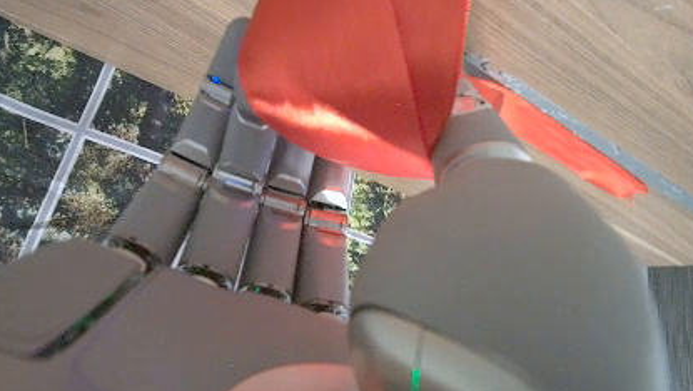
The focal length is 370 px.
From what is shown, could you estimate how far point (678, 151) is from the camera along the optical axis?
1.199ft

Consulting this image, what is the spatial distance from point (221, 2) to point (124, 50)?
15.8 centimetres

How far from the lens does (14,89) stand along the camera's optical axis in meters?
0.361

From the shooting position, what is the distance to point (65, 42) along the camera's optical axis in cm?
38.8

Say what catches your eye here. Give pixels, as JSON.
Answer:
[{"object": "folded ribbon", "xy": [363, 25]}]

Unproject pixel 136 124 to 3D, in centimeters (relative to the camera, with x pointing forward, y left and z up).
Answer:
(41.3, 24.3, 7.6)

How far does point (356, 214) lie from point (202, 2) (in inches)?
12.77

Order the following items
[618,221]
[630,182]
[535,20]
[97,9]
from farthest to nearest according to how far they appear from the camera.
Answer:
[618,221], [630,182], [97,9], [535,20]

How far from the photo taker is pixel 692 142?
0.351 m

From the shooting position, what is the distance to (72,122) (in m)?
0.382

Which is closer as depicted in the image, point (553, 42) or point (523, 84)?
point (553, 42)

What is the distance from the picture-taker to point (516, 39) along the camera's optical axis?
0.280 metres

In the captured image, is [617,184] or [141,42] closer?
[141,42]

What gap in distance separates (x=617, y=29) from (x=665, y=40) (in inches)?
1.29

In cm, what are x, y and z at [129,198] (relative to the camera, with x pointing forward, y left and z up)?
(39.2, 23.9, -0.2)

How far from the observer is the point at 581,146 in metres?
0.381

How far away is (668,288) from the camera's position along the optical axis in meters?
1.585

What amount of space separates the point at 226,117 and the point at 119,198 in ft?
1.127
